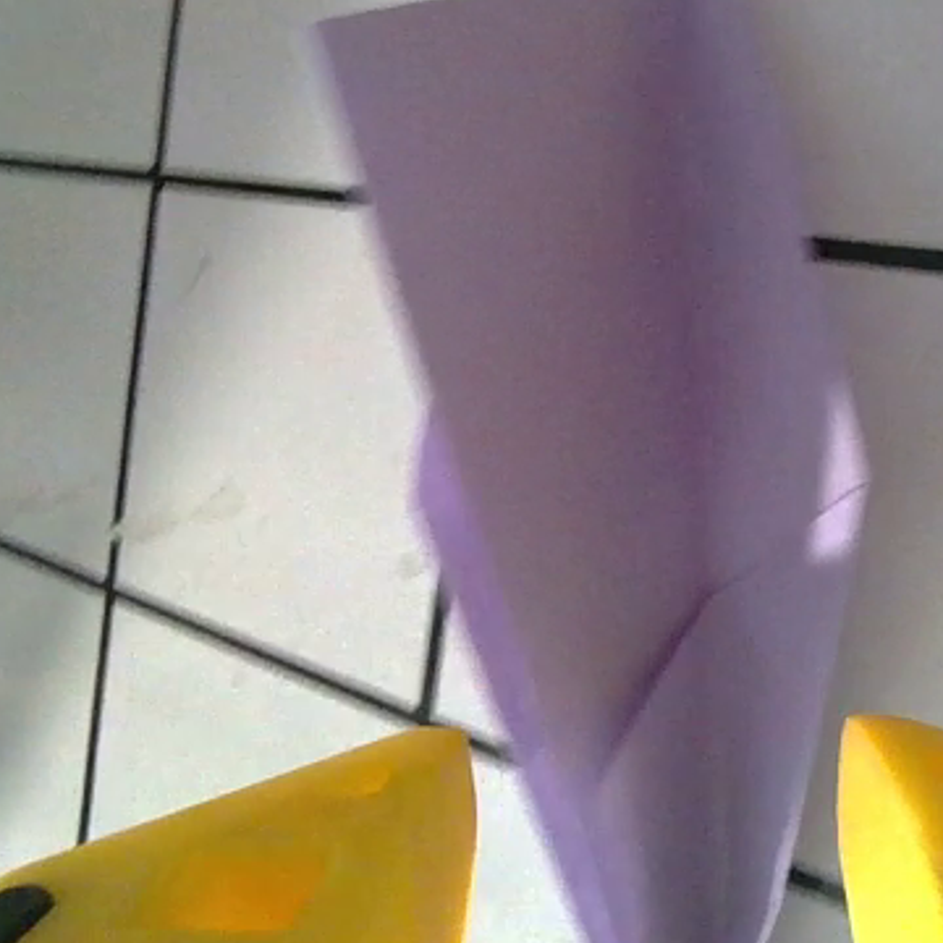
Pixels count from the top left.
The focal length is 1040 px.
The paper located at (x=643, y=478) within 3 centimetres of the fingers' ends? No
